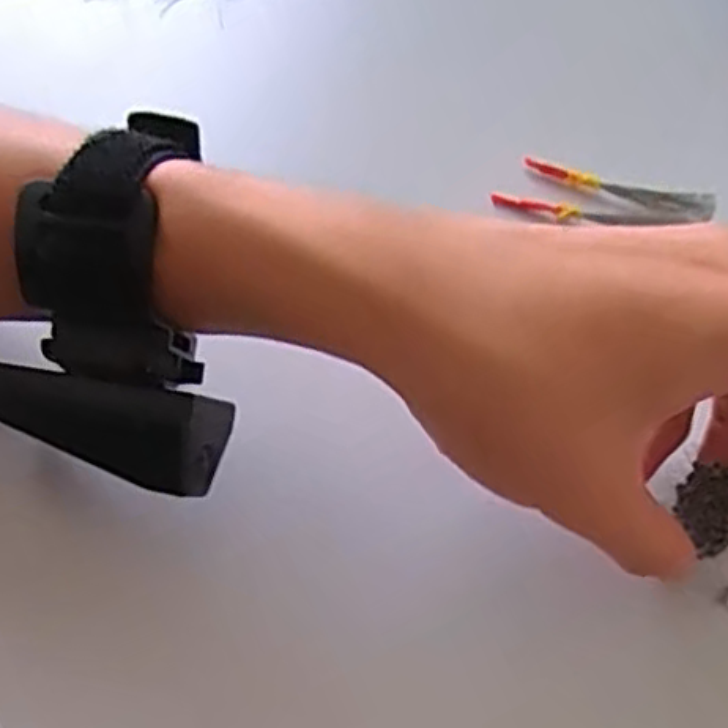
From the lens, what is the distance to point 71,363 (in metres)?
0.259

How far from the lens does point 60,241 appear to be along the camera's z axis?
0.767ft

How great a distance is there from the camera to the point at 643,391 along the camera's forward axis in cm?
23.1

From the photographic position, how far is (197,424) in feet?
0.834

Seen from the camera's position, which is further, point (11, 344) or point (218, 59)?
point (218, 59)

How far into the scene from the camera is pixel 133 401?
254 mm

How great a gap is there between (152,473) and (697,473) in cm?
16.7

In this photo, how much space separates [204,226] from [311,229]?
0.087 ft

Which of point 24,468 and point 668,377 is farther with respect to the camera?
point 24,468

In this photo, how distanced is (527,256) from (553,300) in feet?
0.042

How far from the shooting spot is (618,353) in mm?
230

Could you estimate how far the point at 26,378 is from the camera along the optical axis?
262mm

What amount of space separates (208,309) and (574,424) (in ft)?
0.316

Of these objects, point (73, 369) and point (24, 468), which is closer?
point (73, 369)

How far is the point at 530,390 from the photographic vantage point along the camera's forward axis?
0.227m

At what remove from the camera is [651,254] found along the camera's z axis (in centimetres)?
24.2

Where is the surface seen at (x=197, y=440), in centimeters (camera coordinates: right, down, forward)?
(-4.6, 2.1, 25.4)

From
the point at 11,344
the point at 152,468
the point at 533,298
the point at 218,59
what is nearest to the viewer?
the point at 533,298

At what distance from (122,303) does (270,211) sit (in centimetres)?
5.1

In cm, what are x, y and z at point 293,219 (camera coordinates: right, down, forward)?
(-1.7, -3.3, 22.3)

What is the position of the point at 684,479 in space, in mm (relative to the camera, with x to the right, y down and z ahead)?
(99, 37, 305)

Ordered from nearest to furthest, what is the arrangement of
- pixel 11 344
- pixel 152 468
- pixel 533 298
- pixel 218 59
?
1. pixel 533 298
2. pixel 152 468
3. pixel 11 344
4. pixel 218 59

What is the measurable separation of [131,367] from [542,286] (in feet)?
0.363
